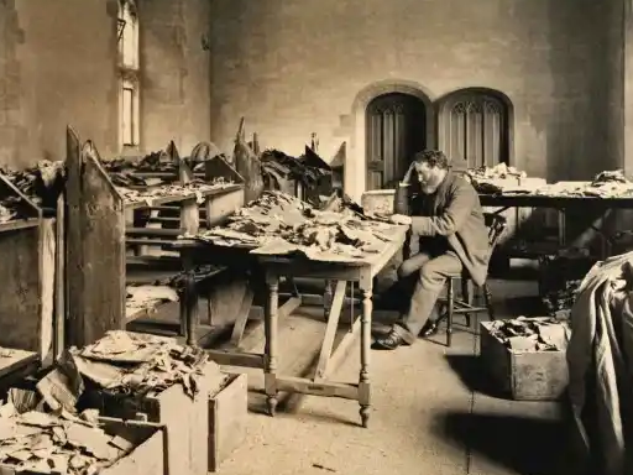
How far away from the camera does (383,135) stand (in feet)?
40.5

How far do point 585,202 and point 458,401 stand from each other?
3578 mm

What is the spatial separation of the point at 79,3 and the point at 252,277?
4.45 m

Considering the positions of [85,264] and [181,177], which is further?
[181,177]

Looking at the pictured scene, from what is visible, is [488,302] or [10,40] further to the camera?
[10,40]

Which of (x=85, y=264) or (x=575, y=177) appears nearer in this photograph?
(x=85, y=264)

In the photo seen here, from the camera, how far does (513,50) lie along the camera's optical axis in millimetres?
11566

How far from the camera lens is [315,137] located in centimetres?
1216

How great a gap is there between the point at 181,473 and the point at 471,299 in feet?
14.4

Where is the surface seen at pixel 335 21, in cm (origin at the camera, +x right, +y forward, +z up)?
(29, 1214, 332)

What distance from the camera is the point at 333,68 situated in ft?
39.9

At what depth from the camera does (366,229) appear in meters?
5.13

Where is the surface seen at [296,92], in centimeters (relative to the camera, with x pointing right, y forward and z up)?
(-33, 1232, 228)

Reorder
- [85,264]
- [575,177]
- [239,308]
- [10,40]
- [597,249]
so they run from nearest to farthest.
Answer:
[85,264] → [239,308] → [10,40] → [597,249] → [575,177]

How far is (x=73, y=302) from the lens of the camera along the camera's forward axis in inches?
160

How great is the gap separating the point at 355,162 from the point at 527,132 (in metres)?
2.55

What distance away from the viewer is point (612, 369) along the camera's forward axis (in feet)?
10.4

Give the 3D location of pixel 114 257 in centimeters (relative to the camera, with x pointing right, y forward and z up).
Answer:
(-106, 402, -11)

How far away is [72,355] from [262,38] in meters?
9.61

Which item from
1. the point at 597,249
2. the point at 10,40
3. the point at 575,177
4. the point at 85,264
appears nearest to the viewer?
the point at 85,264

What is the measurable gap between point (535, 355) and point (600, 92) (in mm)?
7700

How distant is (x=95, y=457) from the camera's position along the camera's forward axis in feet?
8.84

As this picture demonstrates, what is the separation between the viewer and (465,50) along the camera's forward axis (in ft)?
38.3
